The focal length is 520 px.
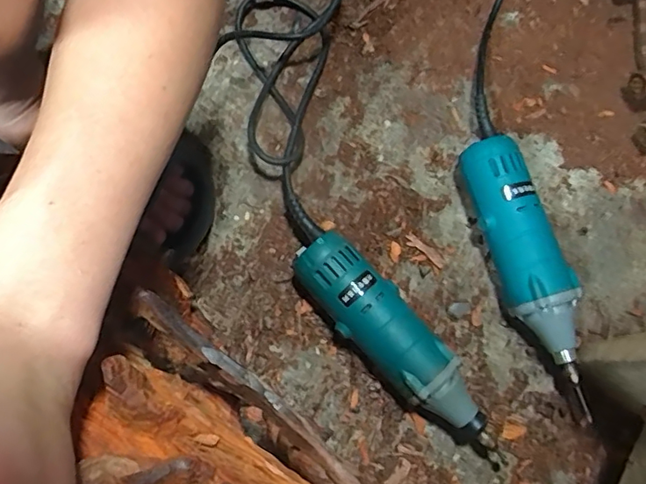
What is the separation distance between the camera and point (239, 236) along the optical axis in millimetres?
475

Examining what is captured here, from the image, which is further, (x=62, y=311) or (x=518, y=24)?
(x=518, y=24)

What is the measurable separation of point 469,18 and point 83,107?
1.396 feet

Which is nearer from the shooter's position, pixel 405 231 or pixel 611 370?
pixel 611 370

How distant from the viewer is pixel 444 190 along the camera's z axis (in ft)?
1.58

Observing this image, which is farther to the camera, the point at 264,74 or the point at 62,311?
the point at 264,74

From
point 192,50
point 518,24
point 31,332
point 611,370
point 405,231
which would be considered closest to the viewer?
point 31,332

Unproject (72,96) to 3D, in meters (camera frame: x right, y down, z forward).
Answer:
(-0.106, -0.062, 0.220)

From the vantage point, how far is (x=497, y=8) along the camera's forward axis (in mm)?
520

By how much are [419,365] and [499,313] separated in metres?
0.11

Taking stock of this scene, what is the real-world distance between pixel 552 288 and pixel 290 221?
0.23 metres

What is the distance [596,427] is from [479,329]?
0.406ft

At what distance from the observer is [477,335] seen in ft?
1.48

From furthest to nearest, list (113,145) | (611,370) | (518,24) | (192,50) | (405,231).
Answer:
(518,24) → (405,231) → (611,370) → (192,50) → (113,145)

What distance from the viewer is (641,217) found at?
47.2 centimetres

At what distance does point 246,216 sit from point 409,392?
0.21 meters

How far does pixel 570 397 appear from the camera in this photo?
17.15 inches

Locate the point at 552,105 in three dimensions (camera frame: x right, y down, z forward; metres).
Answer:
(0.218, -0.129, 0.492)

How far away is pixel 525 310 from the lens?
1.363 feet

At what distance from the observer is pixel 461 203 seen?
47.8cm

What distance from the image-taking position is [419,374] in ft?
1.29

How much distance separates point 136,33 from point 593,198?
417 mm

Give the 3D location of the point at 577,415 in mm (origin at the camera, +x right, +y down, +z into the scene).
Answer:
(213, 145, 435)
